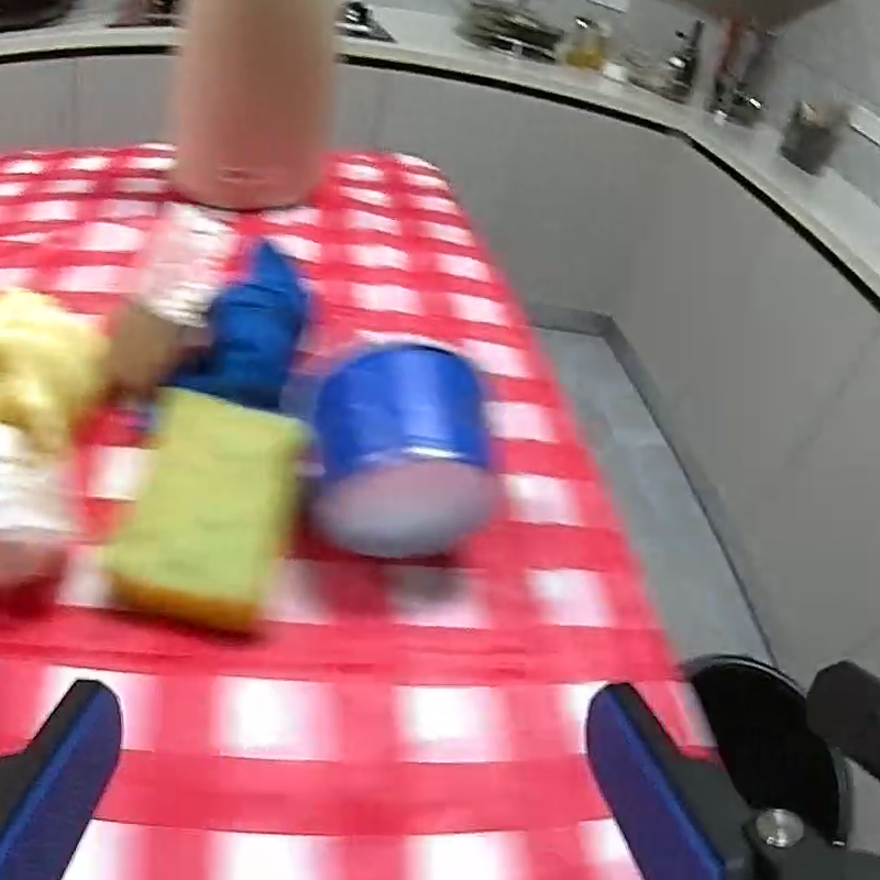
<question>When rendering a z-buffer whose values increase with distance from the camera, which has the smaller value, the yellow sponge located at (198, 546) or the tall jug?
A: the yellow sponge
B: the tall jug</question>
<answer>A: the yellow sponge</answer>
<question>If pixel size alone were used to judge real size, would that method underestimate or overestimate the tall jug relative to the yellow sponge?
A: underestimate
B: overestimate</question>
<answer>A: underestimate</answer>
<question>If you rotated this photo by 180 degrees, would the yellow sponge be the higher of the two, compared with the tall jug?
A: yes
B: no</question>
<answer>A: yes</answer>
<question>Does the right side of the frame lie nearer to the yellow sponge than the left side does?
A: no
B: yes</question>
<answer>A: no</answer>
